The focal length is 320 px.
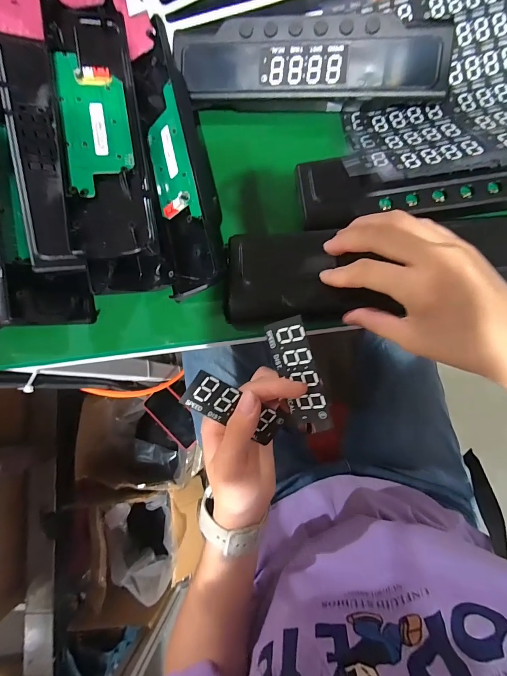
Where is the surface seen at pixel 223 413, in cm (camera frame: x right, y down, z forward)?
(-2.2, 5.6, 23.7)

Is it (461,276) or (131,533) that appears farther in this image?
(131,533)

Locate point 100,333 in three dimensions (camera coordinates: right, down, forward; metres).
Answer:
(-0.147, -0.004, 0.308)

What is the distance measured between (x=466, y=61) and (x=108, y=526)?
122.4 cm

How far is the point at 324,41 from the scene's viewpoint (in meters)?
0.28

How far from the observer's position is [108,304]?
1.015ft

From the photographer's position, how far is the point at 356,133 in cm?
30.3

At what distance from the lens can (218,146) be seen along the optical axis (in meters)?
0.32

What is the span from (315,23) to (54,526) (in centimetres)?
117.3

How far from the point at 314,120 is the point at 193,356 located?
1.110 feet

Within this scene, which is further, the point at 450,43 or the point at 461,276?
the point at 450,43

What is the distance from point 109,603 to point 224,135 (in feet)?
3.46

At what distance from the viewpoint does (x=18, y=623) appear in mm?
862

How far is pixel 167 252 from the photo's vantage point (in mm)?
301

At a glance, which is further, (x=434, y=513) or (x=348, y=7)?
(x=434, y=513)

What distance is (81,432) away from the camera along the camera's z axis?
837mm

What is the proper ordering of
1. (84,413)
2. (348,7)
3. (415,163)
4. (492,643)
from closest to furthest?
(492,643) < (415,163) < (348,7) < (84,413)

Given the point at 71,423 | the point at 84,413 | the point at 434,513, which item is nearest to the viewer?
the point at 434,513

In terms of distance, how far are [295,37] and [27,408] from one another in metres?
1.06

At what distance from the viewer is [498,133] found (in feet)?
0.88

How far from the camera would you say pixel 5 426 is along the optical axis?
34.22 inches

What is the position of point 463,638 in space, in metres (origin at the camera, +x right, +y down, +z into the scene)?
(0.124, 0.178, 0.189)

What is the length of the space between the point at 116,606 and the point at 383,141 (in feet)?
3.66
